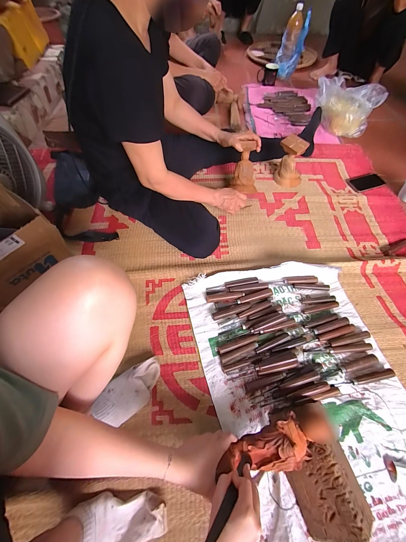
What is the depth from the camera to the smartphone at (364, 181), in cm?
97.3
